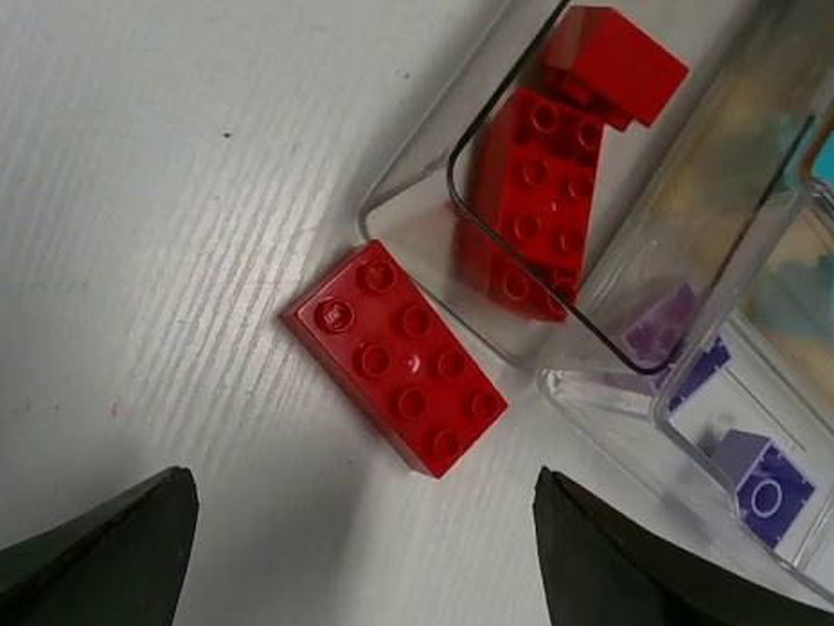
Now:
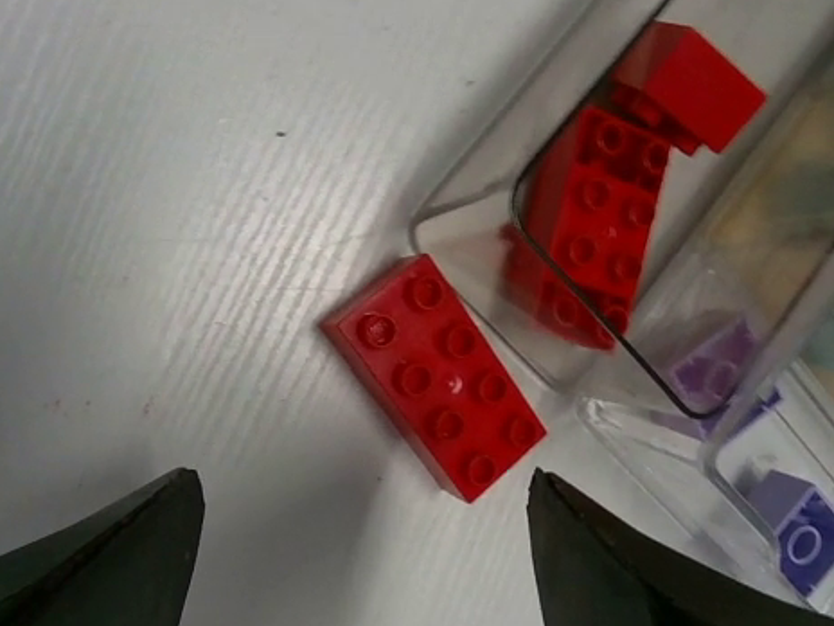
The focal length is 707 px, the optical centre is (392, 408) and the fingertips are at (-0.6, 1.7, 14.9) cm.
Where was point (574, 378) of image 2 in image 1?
[531, 353]
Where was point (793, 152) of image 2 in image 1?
[722, 123]
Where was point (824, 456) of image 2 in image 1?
[778, 411]
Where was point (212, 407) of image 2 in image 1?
[180, 404]
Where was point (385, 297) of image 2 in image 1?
[339, 283]
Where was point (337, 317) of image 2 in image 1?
[294, 307]
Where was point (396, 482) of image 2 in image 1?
[366, 466]
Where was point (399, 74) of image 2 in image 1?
[338, 71]
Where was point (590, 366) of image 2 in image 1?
[546, 339]
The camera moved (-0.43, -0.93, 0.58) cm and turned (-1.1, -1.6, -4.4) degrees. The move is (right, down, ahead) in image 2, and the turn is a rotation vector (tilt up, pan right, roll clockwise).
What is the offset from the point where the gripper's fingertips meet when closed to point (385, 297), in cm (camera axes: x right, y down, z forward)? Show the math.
Match in image 1: (339, 283)
Lens distortion: small
With the camera's turn undone = (339, 283) rotated by (1.1, 1.6, 4.4) degrees = (369, 266)
Parallax in y = 266 − 297 = -31 px
Pixels from centre = 266 − 408 = -142 px
Depth = (focal length × move down − pixels from centre × move ahead) ÷ parallax = (707 × (-0.93) − (-142) × 0.58) ÷ (-31) = (-657.51 − (-82.36)) ÷ (-31) = -575.15 ÷ (-31) = 18.6 cm
Right of the camera = (x − centre x) × depth ÷ focal length = (385 − 392) × 18.6 ÷ 707 = -0.2 cm
Down from the camera = (y − centre y) × depth ÷ focal length = (297 − 408) × 18.6 ÷ 707 = -2.9 cm
From the fingertips = (right, down, depth) − fingertips = (-0.2, -2.9, 18.6) − (-0.6, 1.7, 14.9) = (0.4, -4.6, 3.7) cm
Would closing now pinch that exact spot? no
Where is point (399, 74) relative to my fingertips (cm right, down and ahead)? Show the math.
Match in image 1: (338, 71)
Lens distortion: small
With the camera's turn undone = (338, 71) rotated by (1.1, 1.6, 4.4) degrees = (384, 52)
Parallax in y = 52 − 74 = -22 px
Pixels from centre = 52 − 408 = -356 px
Depth = (focal length × move down − pixels from centre × move ahead) ÷ parallax = (707 × (-0.93) − (-356) × 0.58) ÷ (-22) = (-657.51 − (-206.48)) ÷ (-22) = -451.03 ÷ (-22) = 20.5 cm
Right of the camera = (x − centre x) × depth ÷ focal length = (399 − 392) × 20.5 ÷ 707 = 0.2 cm
Down from the camera = (y − centre y) × depth ÷ focal length = (74 − 408) × 20.5 ÷ 707 = -9.7 cm
From the fingertips = (right, down, depth) − fingertips = (0.2, -9.7, 20.5) − (-0.6, 1.7, 14.9) = (0.8, -11.4, 5.6) cm
Would closing now pinch that exact spot? no
